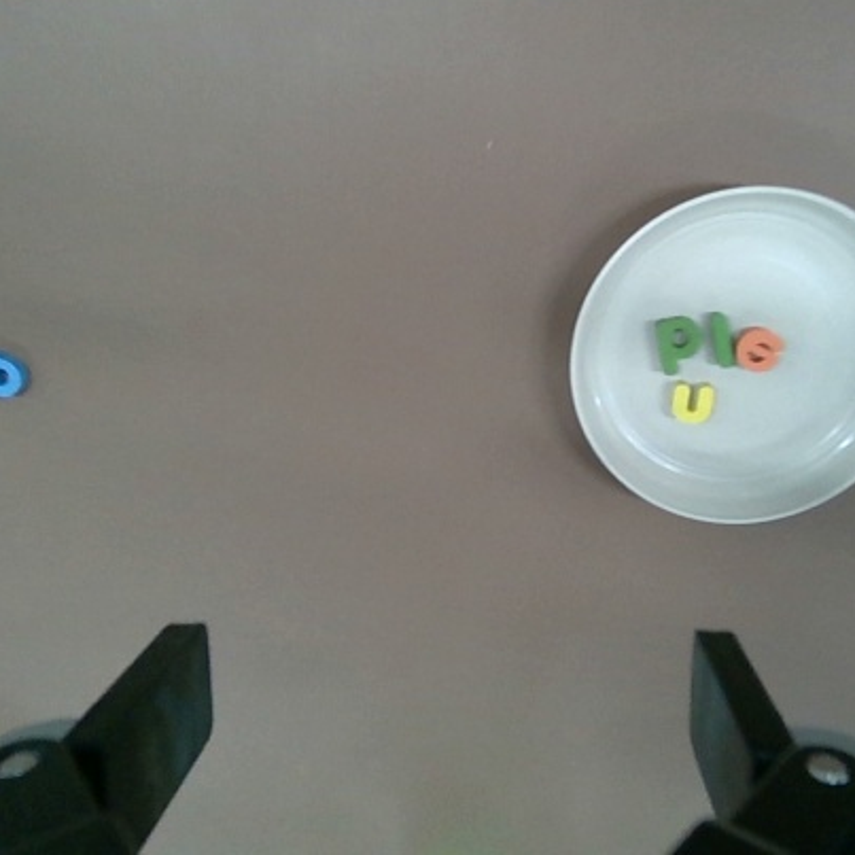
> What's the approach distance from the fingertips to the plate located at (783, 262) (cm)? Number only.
30.9
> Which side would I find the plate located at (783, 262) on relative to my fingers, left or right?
right
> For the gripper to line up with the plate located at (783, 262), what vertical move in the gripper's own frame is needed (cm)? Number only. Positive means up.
7.4
